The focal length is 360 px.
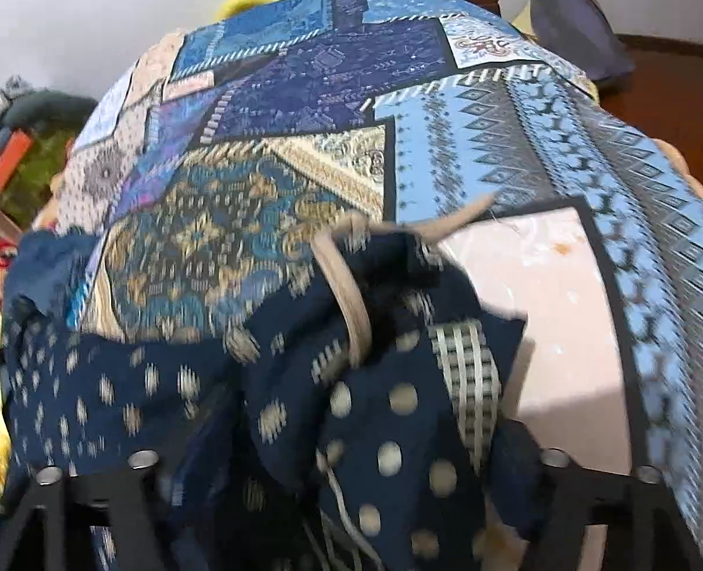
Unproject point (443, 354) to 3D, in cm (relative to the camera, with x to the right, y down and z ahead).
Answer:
(2.4, 1.8, 8.8)

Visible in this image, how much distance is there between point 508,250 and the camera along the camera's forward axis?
0.471ft

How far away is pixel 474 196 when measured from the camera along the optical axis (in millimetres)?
168

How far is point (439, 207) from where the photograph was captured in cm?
17.3

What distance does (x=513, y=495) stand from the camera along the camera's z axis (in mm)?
68

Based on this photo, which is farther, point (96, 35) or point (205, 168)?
point (96, 35)

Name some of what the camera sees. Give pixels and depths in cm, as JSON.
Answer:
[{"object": "navy patterned garment", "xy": [123, 398], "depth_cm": 12.5}, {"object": "patchwork bedspread", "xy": [490, 142], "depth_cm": 18.5}, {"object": "beige drawstring", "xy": [344, 282], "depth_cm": 8.5}]

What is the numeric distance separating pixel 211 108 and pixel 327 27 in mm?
222

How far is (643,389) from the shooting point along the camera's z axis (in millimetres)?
91

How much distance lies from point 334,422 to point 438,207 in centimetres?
12.3

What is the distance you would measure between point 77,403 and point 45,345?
8.9 cm

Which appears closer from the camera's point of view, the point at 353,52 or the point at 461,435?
the point at 461,435

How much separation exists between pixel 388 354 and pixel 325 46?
338mm

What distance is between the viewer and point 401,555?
7.1 cm

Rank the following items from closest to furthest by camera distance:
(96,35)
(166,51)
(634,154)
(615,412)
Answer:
(615,412) → (634,154) → (166,51) → (96,35)

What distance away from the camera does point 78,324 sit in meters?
0.227

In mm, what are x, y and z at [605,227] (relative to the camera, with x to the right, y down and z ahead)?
(113, -26, 128)

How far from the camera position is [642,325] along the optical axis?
0.102 meters
